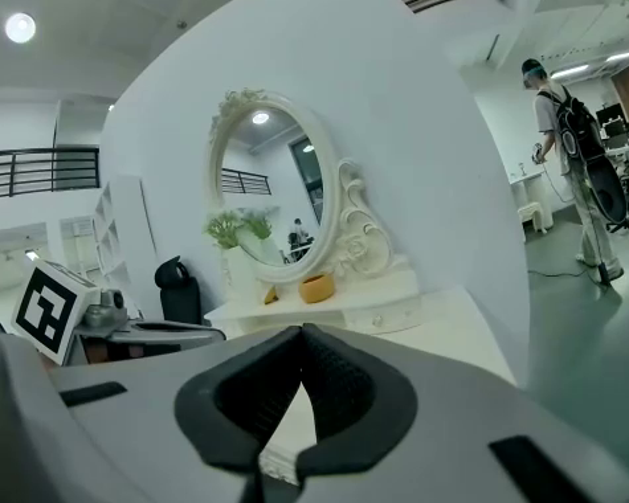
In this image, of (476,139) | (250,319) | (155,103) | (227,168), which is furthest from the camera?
(155,103)

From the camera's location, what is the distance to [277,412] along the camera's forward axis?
0.086 metres

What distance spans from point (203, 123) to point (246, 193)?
0.485m

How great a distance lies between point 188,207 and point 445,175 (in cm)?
112.4

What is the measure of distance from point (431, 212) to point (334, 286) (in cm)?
31.8

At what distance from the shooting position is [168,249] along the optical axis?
113.7cm

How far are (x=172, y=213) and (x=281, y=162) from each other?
0.850 metres

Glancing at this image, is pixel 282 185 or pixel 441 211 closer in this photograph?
pixel 441 211

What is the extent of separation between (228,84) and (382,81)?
65.7cm

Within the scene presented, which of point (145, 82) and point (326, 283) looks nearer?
point (326, 283)

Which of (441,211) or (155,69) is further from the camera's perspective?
(155,69)

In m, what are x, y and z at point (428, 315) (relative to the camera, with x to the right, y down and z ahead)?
(0.261, 0.152, 0.425)

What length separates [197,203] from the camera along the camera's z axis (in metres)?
0.889

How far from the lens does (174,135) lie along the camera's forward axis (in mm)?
903

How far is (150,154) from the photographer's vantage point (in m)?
1.079

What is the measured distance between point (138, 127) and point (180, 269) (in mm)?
1359

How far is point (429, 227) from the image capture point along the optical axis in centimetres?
47.6

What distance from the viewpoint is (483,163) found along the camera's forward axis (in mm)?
382

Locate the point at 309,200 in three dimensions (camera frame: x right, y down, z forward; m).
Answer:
(-0.016, -0.161, 0.615)

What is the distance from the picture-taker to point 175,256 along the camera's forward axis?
1.103 metres

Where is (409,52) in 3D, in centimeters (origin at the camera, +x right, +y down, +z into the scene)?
(27.4, -54.0, 36.5)

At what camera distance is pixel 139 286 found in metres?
1.115

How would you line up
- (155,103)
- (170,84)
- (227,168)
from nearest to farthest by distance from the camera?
(227,168)
(170,84)
(155,103)
